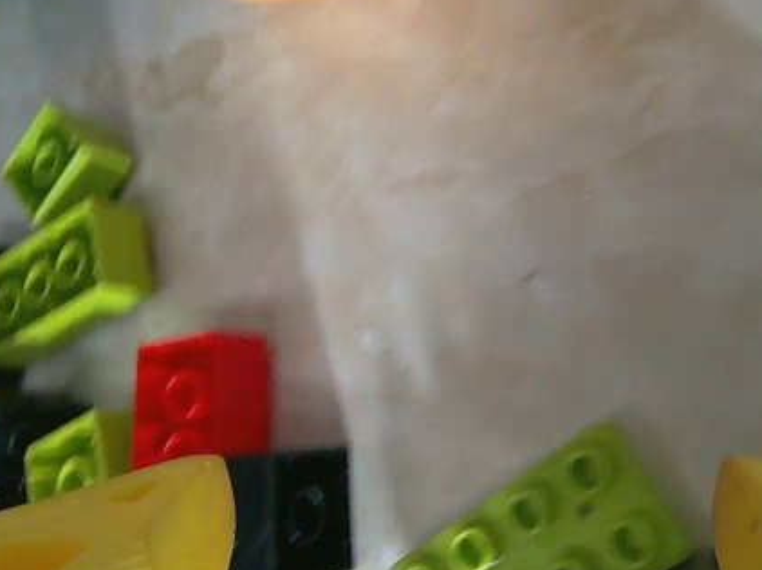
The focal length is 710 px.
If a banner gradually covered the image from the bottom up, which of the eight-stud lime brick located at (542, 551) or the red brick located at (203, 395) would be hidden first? The eight-stud lime brick.
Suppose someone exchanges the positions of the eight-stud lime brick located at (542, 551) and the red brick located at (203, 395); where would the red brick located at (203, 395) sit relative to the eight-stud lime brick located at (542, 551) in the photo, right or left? Right.
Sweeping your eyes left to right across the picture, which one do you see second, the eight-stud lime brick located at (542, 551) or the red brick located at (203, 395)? The eight-stud lime brick.
